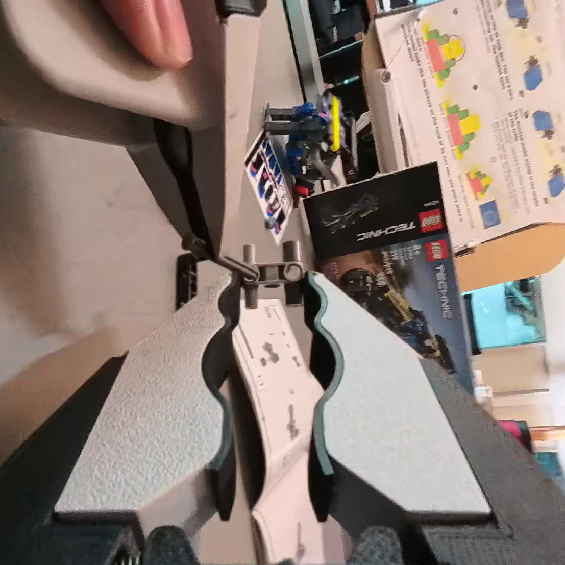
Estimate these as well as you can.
Check whether pixel 169,460 lies at a greater depth than the set box at pixel 382,247. (Y/N)
Answer: N
Where along the depth axis is pixel 344,406, counting from the camera? (Unit: meters) A rough figure will do. Leave out the unit.
Answer: 0.08
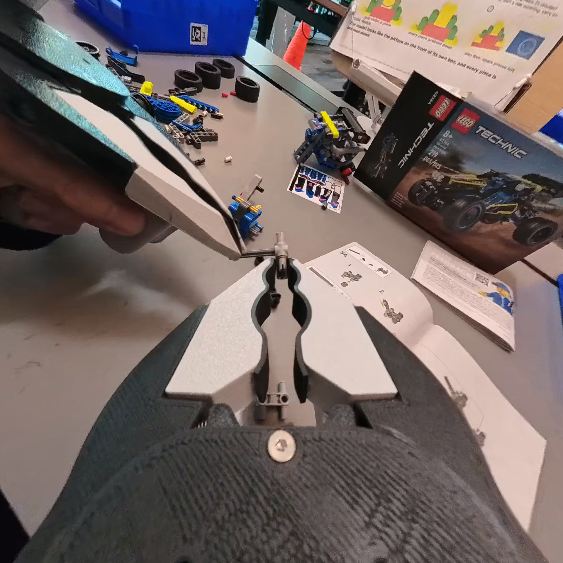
Check whether the axle at pixel 259,251 lies at a greater depth than pixel 322,306. (Y/N)
Answer: Y
Where along the depth axis is the sticker sheet at pixel 318,190, counting from the camera? (Unit: meters) A rough figure will do. Leave out the unit.
Answer: 0.34
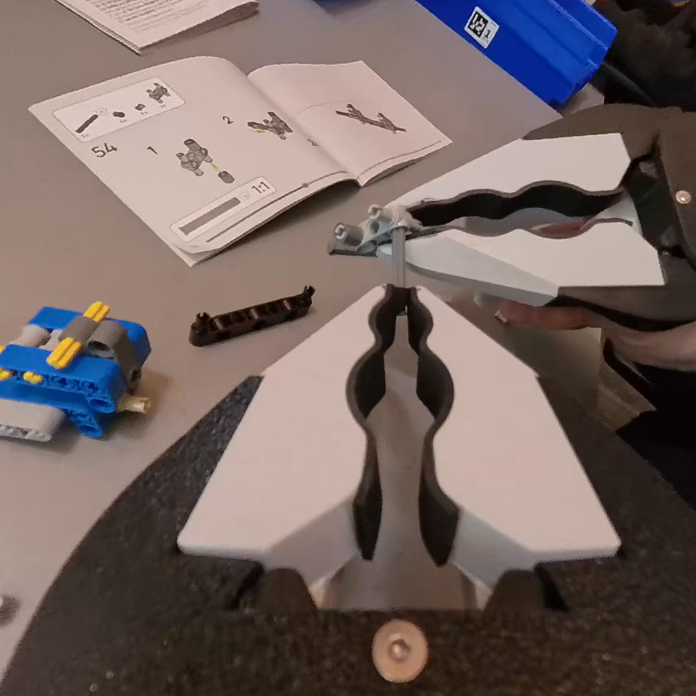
Check whether the connector at pixel 369,230 lies at a greater depth than the black beam at pixel 253,317. (Y/N)
Answer: N
Where along the depth axis is the thin grey axle at pixel 397,259, counting from the camera? (Unit: meters) A rough figure will do. Leave out the unit.
Answer: 0.15
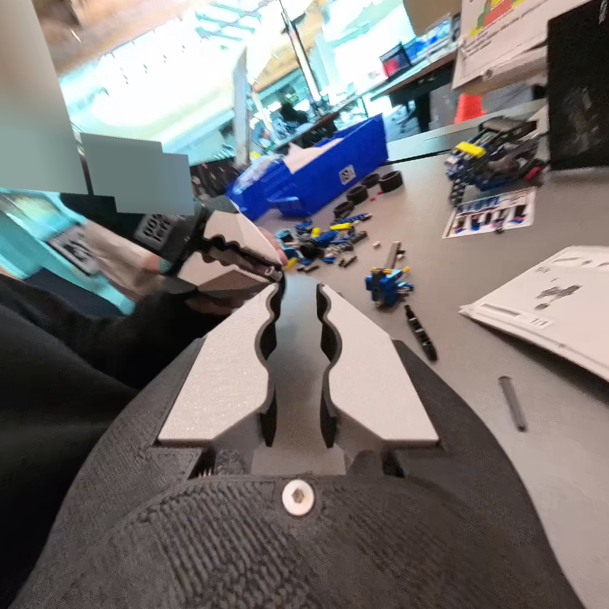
Check whether the bench at pixel 463,336 lies at a greater depth than the dark axle at pixel 513,402. (Y/N)
Answer: Y
Where along the depth axis is the black beam at pixel 420,331, counting from the camera? (Unit: meters) A rough figure will do. Leave out the unit.
Answer: 0.22
